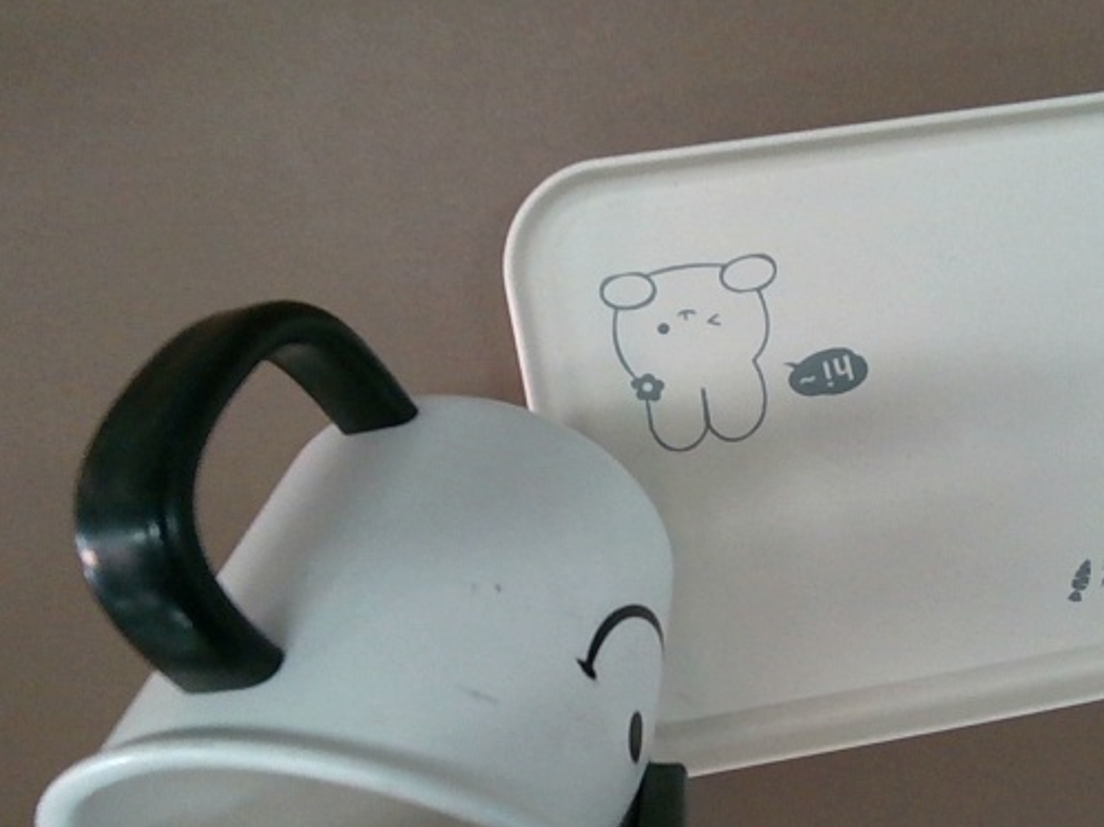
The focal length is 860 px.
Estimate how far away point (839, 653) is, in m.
0.324
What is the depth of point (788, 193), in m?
0.282
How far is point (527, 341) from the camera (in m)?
0.277
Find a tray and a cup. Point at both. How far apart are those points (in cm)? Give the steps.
Tray: at (987, 401), depth ≈ 30.7 cm
Cup: at (405, 686), depth ≈ 11.2 cm
Difference across the image ≈ 15.7 cm
Depth difference = 30.7 − 11.2 = 19.5 cm
Total distance = √(difference across the image² + depth difference²) = √(15.7² + 19.5²) = 25.0 cm
